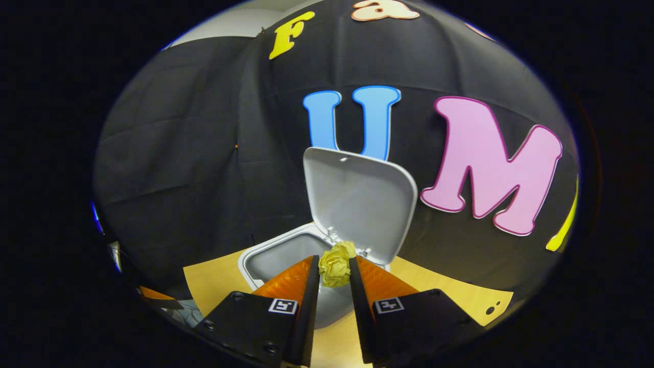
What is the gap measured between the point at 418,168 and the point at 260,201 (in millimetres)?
722

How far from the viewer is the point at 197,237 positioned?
86.8cm

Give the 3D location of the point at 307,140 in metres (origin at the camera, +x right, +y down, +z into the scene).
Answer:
(-0.075, -0.196, 0.550)

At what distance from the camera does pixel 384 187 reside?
196 millimetres

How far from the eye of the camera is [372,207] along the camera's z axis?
22.7 centimetres

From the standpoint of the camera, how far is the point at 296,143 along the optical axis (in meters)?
0.597

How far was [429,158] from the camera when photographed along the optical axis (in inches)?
12.90

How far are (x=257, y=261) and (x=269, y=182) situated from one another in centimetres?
49.7

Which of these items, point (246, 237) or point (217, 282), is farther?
point (246, 237)

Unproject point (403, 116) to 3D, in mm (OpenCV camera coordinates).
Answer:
(178, -197, 322)

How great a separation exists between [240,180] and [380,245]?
2.324 feet

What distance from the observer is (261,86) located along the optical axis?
491 mm

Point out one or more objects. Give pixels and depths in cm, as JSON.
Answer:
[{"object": "crumpled paper", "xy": [337, 265], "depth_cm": 12.3}, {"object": "worktop", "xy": [214, 278], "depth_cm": 46.0}]

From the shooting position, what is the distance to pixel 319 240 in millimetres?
333

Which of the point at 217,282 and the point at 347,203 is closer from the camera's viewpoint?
the point at 347,203

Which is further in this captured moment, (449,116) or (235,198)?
(235,198)

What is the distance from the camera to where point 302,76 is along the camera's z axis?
41.5cm

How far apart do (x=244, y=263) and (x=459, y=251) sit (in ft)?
1.883
